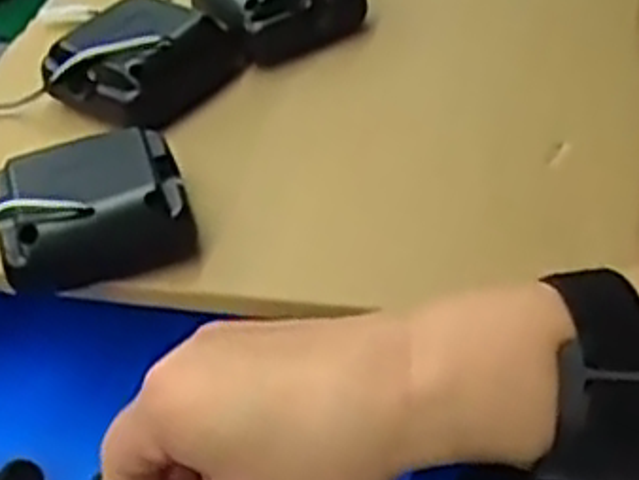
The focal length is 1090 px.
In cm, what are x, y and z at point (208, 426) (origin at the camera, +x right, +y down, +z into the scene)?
(-3.2, 5.3, 30.9)

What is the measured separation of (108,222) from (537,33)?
0.736 feet

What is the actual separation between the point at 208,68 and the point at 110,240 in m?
0.132

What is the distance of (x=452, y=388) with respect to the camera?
295 millimetres

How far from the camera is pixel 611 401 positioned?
29.2 centimetres

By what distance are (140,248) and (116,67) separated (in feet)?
0.351

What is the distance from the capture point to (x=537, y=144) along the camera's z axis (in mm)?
447

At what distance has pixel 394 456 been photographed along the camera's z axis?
0.300m

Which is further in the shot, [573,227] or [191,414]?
[573,227]

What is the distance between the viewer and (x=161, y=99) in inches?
19.04

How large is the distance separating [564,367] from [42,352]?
8.95 inches

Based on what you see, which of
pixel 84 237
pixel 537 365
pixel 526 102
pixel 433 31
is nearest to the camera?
pixel 537 365

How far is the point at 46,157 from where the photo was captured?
42.2cm

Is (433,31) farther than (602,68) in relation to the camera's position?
Yes

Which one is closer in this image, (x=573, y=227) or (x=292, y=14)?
(x=573, y=227)

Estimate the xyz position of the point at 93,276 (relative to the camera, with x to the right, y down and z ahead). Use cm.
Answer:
(-8.3, 1.4, 40.0)

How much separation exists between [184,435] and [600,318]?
4.83 inches

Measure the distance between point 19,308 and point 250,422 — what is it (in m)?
0.164

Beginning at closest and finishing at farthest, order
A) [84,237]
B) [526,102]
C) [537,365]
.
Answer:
1. [537,365]
2. [84,237]
3. [526,102]

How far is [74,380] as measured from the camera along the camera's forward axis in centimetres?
44.0

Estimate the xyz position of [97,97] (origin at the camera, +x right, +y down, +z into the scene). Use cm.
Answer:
(-9.7, -6.2, 48.0)

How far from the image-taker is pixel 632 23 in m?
0.507

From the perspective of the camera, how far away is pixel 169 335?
0.435 m
